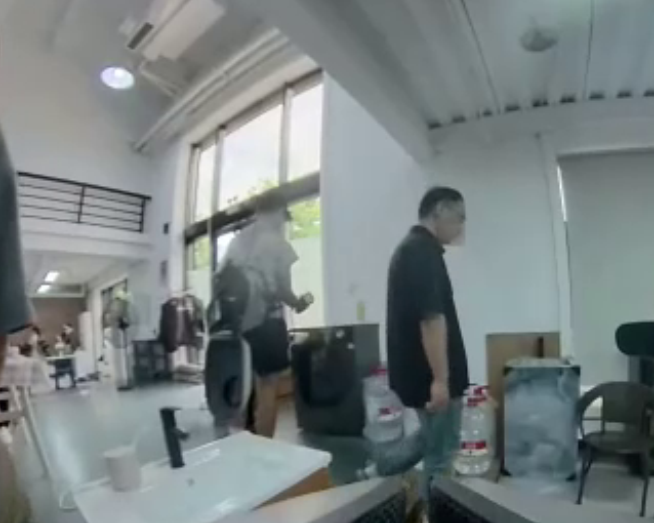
**Which has more distance from the camera: the point at [548, 323] or the point at [370, 259]? Answer in a sentence.**
Between the point at [548, 323] and the point at [370, 259], the one that lies farther from the camera is the point at [370, 259].

**Which is nearer in depth, the point at [497, 392] or the point at [452, 210]? Answer in a sentence.**
Comparing how far the point at [497, 392] and the point at [452, 210] are from the camera, the nearer is the point at [452, 210].

**what depth is the point at [474, 109] at
Answer in a sentence.**
Measured from the camera, the point at [474, 109] is 2.50 meters away.

**depth from camera for the point at [140, 228]
Answer in a sentence.**
The camera depth at the point at [140, 228] is 6.91 meters.

**Does the point at [495, 437] fall at a range of less than 0.7 meters from the camera? True or false?**
False

